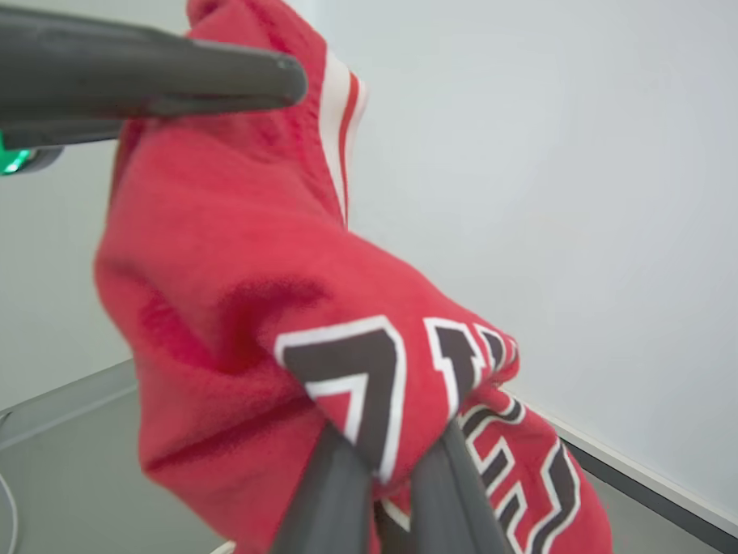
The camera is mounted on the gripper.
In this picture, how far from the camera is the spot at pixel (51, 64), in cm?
I'd say 7.0 cm.

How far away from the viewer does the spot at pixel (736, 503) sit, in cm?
The spot at pixel (736, 503) sits about 50.0 cm away.

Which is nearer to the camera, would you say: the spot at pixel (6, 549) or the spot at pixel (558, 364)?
The spot at pixel (6, 549), by the look of it.

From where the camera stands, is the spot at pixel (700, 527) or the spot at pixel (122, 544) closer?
Going with the spot at pixel (122, 544).

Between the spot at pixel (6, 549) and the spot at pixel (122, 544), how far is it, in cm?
~12.4 cm

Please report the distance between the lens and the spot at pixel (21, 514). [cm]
About 46.7 cm.

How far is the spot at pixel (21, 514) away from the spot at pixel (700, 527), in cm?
My estimate is 95.9 cm.

